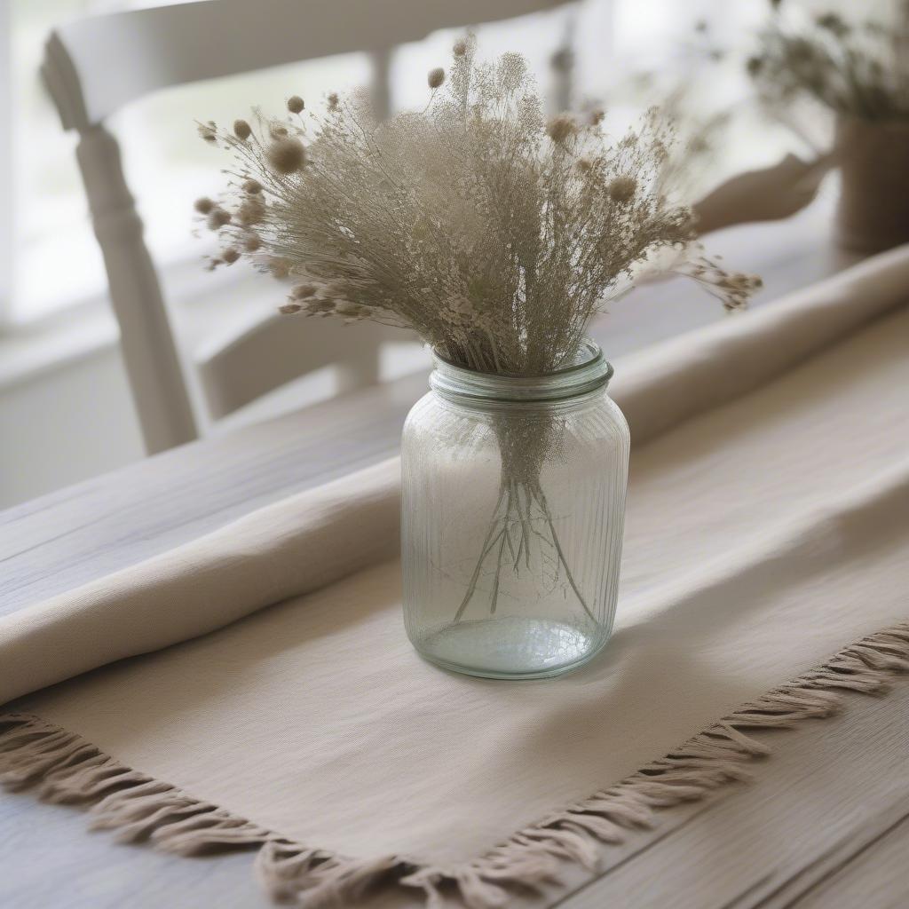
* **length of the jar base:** 10 centimetres
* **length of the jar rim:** 9 centimetres
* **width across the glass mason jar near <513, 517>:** 11 centimetres
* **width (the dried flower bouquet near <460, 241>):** 27 centimetres
